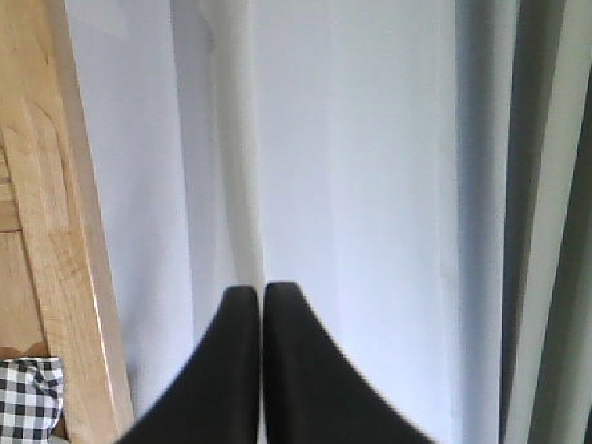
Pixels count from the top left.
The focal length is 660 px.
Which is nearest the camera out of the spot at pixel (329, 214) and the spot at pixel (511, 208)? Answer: spot at pixel (329, 214)
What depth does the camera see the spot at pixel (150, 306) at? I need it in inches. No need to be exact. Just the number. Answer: 32
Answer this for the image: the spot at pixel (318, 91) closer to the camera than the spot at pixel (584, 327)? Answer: Yes
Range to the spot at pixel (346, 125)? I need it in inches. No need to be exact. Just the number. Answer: 29
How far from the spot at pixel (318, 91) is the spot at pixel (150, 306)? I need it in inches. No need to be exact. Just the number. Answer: 13
